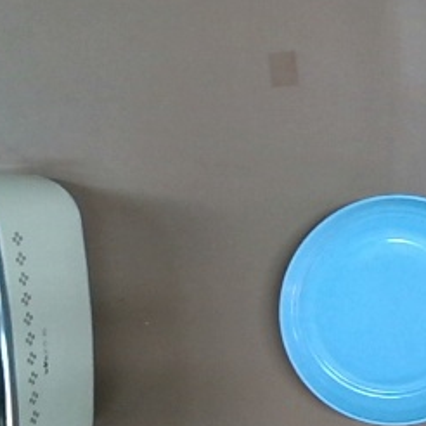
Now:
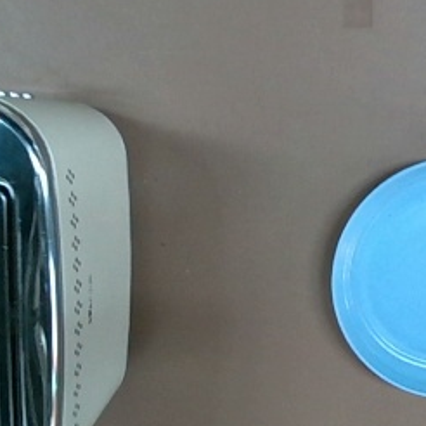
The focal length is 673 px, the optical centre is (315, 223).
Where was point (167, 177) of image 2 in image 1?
[121, 237]
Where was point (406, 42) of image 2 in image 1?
[330, 95]
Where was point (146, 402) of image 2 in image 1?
out of view
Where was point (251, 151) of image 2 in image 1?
[197, 206]
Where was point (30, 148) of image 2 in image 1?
out of view
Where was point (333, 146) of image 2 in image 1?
[272, 195]
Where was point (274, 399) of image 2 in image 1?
out of view
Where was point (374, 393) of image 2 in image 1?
out of view
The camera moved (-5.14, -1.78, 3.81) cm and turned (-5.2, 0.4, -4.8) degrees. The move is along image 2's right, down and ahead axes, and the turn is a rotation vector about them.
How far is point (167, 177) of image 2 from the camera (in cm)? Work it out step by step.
Match in image 1: (121, 237)
Lens distortion: small
With the camera's turn undone = (121, 237) rotated by (5.2, -0.4, 4.8) degrees = (117, 159)
Parallax in x = 117 - 167 = -50 px
Pixels from centre = 117 - 315 = -198 px
Depth = (focal length * move right - pixels from centre * move ahead) / parallax = (673 * (-5.14) - (-198) * 3.81) / (-50) = (-3459.22 - (-754.38)) / (-50) = -2704.84 / (-50) = 54.1 cm
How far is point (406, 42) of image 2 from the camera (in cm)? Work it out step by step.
Match in image 1: (330, 95)
Lens distortion: small
With the camera's turn undone = (330, 95) rotated by (5.2, -0.4, 4.8) degrees = (339, 32)
Parallax in x = 339 - 406 = -67 px
Pixels from centre = 339 - 315 = 24 px
Depth = (focal length * move right - pixels from centre * move ahead) / parallax = (673 * (-5.14) - 24 * 3.81) / (-67) = (-3459.22 - 91.44) / (-67) = -3550.66 / (-67) = 53.0 cm
